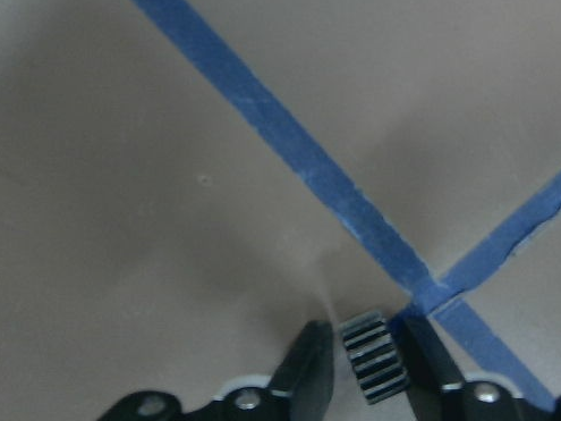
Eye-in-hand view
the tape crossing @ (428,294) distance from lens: 0.151 m.
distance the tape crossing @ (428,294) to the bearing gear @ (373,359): 0.025 m.
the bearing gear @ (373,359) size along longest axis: 0.023 m.
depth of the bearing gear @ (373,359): 0.140 m.
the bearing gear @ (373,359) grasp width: 0.013 m.
